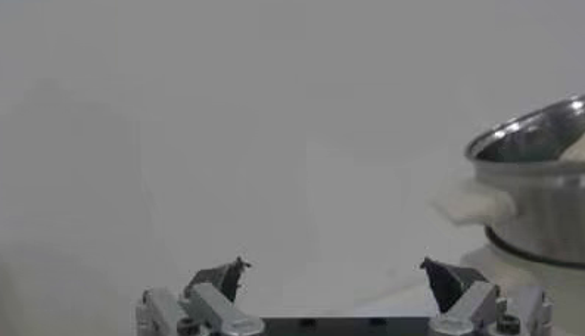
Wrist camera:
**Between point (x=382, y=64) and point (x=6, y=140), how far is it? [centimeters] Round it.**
50 centimeters

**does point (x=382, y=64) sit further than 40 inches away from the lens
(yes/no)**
no

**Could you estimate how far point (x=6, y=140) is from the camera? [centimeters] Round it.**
63 centimeters

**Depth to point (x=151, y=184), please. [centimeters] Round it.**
65 centimeters

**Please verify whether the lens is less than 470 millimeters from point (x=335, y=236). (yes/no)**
no

